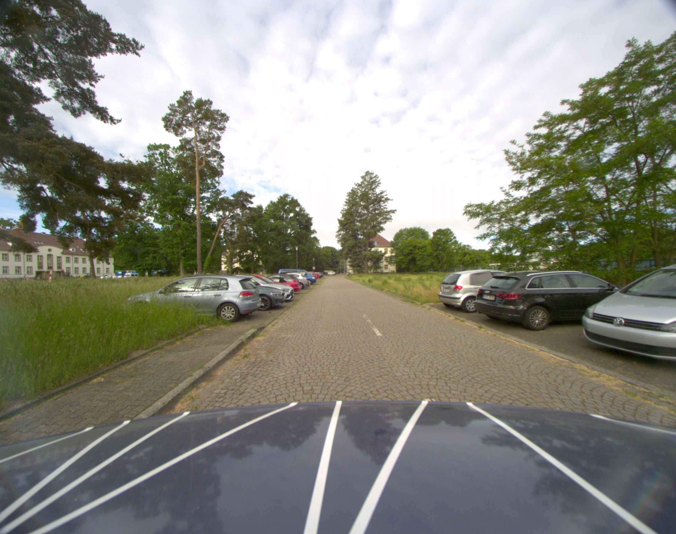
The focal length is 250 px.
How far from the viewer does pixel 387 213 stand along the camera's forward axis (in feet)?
222

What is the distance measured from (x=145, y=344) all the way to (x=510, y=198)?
16.8 metres

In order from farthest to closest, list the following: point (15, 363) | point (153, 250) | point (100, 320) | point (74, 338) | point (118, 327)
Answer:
point (153, 250) > point (118, 327) > point (100, 320) > point (74, 338) > point (15, 363)

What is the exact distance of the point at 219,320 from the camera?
24.9 feet

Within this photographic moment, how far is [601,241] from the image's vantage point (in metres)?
10.7

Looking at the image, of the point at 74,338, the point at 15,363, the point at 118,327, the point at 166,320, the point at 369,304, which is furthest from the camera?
the point at 369,304

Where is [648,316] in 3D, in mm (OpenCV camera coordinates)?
(4892, 777, 3936)

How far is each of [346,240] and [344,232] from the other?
5.53 m

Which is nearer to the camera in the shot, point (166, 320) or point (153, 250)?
point (166, 320)

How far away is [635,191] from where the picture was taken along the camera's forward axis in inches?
352

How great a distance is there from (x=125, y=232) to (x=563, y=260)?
54.1 feet

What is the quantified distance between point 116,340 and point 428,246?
204 feet

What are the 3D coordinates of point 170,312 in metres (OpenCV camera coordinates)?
(-3.93, 1.09, 5.97)

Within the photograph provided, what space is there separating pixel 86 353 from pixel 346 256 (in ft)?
232

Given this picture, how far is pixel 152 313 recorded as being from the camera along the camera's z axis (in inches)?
236

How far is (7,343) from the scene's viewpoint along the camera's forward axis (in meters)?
3.23

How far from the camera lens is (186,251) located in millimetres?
51103

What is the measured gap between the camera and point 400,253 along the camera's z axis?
260ft

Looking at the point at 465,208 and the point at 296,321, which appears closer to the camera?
the point at 296,321

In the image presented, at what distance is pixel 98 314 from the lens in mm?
4403

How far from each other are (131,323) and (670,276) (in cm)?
1028

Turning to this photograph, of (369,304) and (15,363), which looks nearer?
(15,363)

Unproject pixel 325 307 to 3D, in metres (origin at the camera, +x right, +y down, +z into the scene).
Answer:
(-0.57, 1.90, 11.85)
